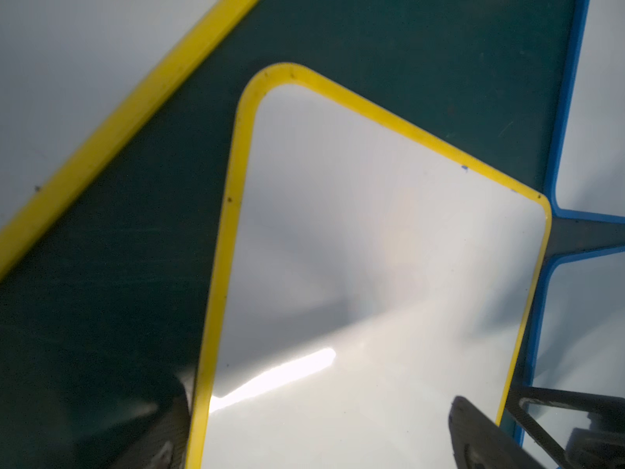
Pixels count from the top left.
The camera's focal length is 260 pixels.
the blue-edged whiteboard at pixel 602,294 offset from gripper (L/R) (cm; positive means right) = 25.6
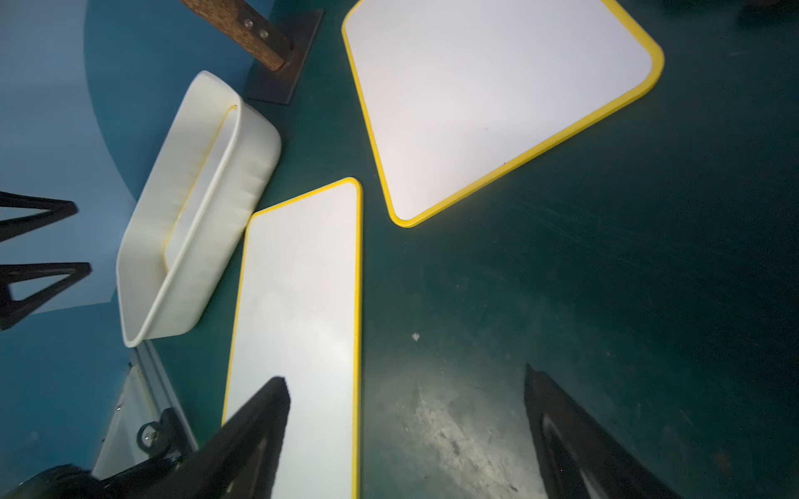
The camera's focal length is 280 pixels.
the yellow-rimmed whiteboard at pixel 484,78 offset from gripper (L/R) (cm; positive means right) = 7.1
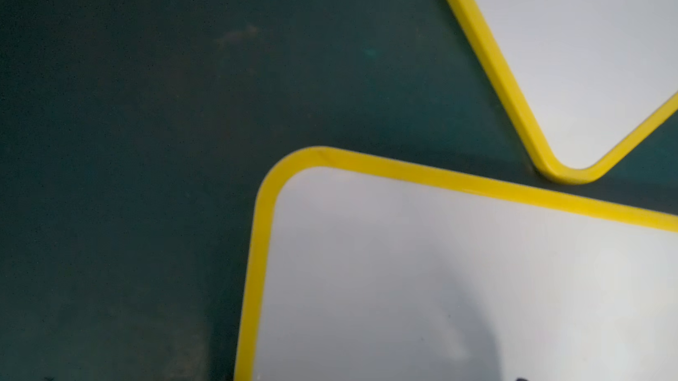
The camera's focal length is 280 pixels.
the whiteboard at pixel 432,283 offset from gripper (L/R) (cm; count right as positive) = 2.1
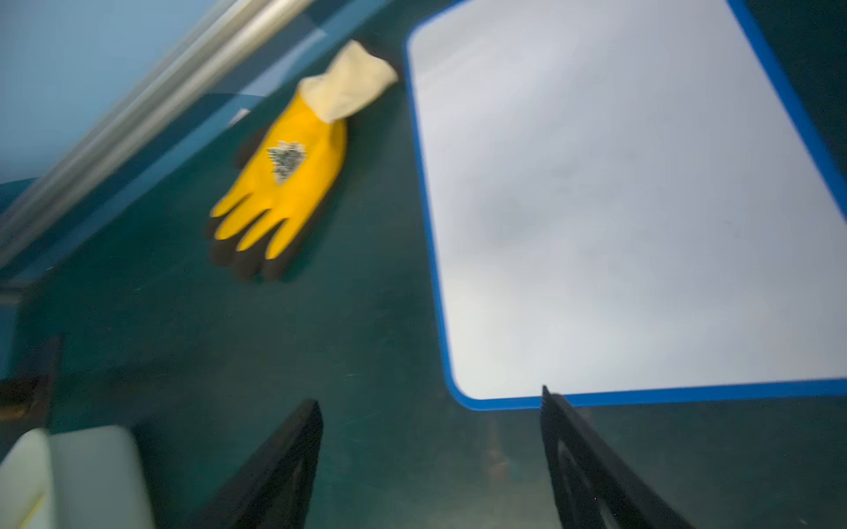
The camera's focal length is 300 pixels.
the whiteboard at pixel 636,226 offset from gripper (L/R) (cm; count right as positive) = 12.9
